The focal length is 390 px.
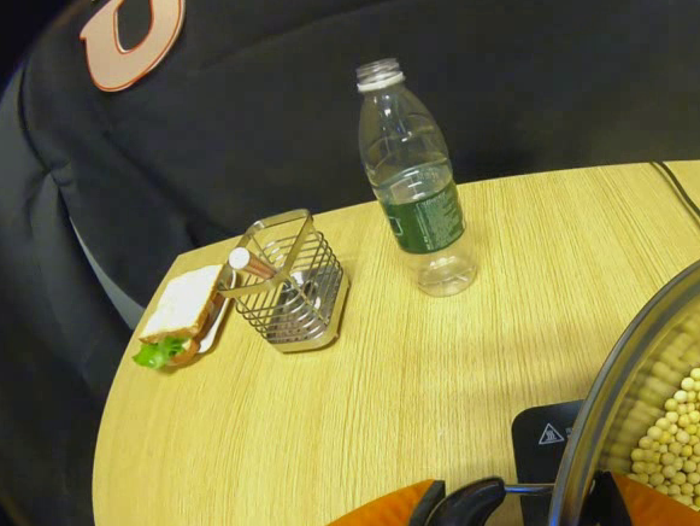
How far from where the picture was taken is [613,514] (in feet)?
0.240

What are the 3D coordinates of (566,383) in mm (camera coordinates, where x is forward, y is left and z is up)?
(217, -142, -93)

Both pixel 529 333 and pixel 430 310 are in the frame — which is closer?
pixel 529 333

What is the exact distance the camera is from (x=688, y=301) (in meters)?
0.111

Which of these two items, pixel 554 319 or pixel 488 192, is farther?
pixel 488 192

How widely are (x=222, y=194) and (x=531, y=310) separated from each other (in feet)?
1.882

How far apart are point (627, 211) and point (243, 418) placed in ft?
1.504

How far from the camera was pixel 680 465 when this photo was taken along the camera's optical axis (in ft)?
0.323

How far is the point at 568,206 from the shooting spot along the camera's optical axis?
36.6 cm

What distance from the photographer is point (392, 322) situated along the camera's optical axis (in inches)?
13.24

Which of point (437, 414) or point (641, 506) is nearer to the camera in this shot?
point (641, 506)

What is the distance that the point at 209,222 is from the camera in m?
0.733

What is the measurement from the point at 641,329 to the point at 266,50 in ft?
1.731

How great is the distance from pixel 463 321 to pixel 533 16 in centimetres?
40.7

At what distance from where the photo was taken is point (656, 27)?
0.287 meters

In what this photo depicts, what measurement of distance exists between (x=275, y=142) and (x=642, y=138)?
1.740ft

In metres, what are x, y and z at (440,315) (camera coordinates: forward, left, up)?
(0.319, -0.076, -0.051)

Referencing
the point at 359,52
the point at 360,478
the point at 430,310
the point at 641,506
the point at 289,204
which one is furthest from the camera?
the point at 289,204

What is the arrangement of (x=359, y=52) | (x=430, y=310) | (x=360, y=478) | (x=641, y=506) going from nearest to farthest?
(x=641, y=506), (x=360, y=478), (x=430, y=310), (x=359, y=52)

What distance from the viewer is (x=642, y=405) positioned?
123 mm

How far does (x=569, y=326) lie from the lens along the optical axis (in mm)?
253

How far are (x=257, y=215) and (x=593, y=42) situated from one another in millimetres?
595

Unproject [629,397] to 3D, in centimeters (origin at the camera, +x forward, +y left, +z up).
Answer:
(12.2, -11.5, -6.6)
